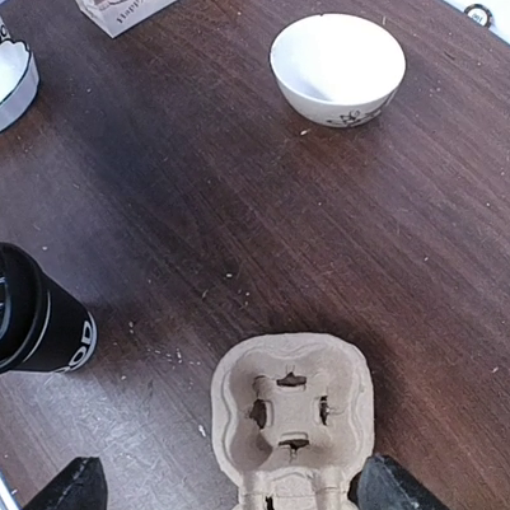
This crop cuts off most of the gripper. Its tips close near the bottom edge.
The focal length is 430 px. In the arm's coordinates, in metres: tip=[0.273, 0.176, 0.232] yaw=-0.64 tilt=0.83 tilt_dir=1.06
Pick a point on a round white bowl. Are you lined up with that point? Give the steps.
Round white bowl: at (338, 65)
Where the gripper would land if it went straight down: (276, 445)
Offset right in the image ~ 0.084 m
Offset up in the image ~ 0.328 m
Image right, in the arm's axes = (cos(yaw), sin(yaw)) = (cos(-0.64), sin(-0.64)) = (0.802, -0.597)
Image up, in the arm's axes = (-sin(yaw), cos(yaw)) = (0.597, 0.802)
Move = offset right * image right + offset up * image up = 0.084 * (0.802, -0.597) + 0.328 * (0.597, 0.802) = (0.263, 0.213) m
Goal = tip + move = (0.273, 0.176) + (0.263, 0.213) = (0.536, 0.389) m
Distance to move = sqrt(0.263**2 + 0.213**2) = 0.338 m
Lined up (within 0.02 m)? 0.338 >= 0.02, so no
